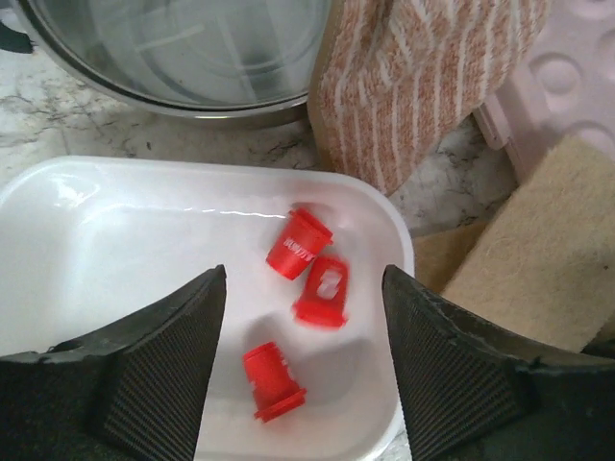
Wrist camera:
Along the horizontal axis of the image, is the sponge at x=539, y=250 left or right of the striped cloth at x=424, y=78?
Right.
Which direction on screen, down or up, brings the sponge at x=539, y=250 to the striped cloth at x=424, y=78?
Up.
